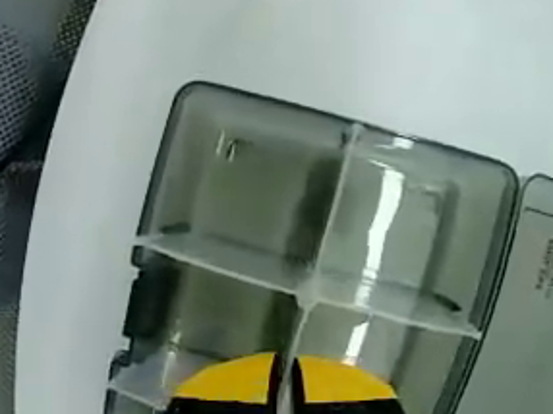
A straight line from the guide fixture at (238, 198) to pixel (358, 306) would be 0.073 m long.
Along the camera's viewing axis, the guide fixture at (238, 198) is 0.171 m out.
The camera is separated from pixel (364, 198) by 0.167 m.
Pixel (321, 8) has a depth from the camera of 0.169 m.
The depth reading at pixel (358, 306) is 0.122 m.
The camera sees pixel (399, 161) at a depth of 0.164 m.
